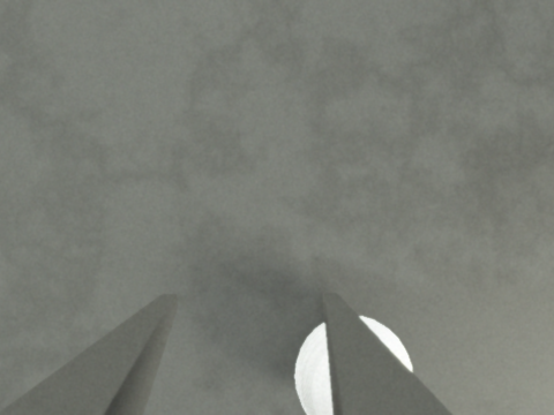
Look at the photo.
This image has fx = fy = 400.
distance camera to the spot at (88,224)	15 cm.
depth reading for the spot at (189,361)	15 cm.
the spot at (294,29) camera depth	16 cm.
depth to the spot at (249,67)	16 cm.
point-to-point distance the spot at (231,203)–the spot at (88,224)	5 cm.
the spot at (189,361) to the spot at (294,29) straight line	13 cm.
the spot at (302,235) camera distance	16 cm.
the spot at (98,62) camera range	15 cm.
